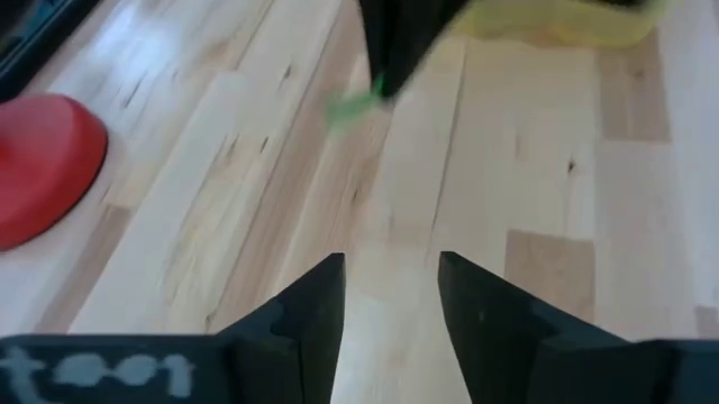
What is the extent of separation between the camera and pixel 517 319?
0.07 m

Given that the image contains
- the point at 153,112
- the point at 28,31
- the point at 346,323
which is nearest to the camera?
the point at 346,323

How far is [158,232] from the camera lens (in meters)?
0.26

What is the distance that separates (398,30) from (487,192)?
113 mm

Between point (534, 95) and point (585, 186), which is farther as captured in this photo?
point (534, 95)

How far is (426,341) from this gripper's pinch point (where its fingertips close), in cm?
10.4

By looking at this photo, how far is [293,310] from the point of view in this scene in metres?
0.07

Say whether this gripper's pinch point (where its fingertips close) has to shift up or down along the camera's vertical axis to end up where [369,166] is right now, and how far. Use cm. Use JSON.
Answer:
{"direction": "up", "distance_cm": 4.7}

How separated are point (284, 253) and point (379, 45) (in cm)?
13.7

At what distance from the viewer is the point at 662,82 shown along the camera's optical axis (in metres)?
0.24

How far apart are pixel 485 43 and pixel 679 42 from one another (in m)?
0.13

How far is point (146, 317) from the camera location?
0.23 meters

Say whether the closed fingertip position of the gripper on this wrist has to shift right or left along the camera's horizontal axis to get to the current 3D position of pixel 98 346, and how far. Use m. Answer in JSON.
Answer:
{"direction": "left", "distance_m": 0.036}

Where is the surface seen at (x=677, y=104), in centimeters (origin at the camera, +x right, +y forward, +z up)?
(20.6, 23.5, 6.6)

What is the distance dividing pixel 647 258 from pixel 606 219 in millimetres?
28

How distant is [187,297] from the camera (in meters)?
0.23

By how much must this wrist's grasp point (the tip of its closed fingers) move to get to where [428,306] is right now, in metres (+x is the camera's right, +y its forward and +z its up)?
(0.027, 0.094, -0.037)

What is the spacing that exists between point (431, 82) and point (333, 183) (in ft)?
0.37

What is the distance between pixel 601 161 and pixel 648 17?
5.20 inches

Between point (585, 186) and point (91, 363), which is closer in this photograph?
point (91, 363)

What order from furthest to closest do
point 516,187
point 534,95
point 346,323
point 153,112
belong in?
1. point 153,112
2. point 534,95
3. point 516,187
4. point 346,323

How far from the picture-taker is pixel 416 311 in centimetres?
20.4

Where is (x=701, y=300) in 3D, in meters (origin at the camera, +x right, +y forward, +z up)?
(0.171, 0.181, -0.047)

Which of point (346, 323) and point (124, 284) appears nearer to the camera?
point (346, 323)

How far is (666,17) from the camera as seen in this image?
271 mm

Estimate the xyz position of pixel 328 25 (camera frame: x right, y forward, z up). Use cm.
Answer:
(-3.1, 33.9, 17.0)

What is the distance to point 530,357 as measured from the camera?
0.06m
